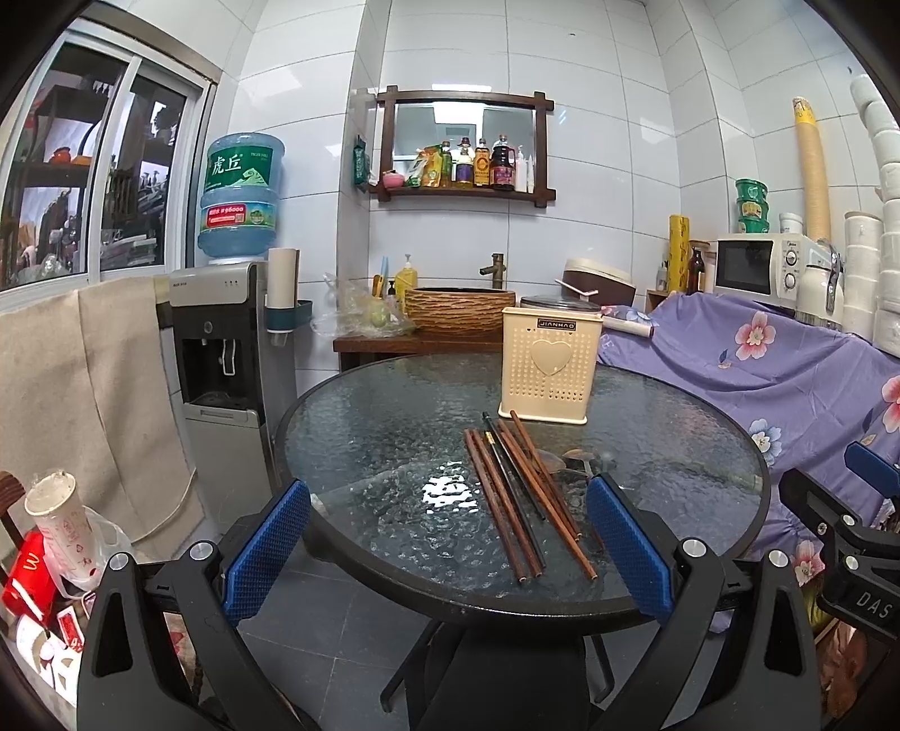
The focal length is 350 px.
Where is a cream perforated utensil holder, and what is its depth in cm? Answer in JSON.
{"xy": [548, 346], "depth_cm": 45.5}
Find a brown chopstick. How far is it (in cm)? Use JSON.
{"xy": [513, 447], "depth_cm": 40.2}
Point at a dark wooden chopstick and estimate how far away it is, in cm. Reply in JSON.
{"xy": [513, 516], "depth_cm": 28.4}
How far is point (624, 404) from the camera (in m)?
0.56
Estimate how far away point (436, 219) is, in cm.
134.3
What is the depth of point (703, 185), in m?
1.05
